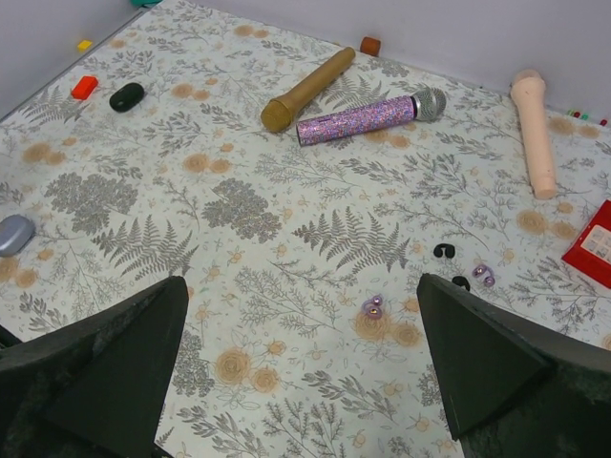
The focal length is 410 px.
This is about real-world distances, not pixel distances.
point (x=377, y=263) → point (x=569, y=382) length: 47.4 cm
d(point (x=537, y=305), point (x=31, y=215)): 70.9 cm
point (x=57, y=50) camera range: 85.7 cm
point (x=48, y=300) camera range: 53.4 cm
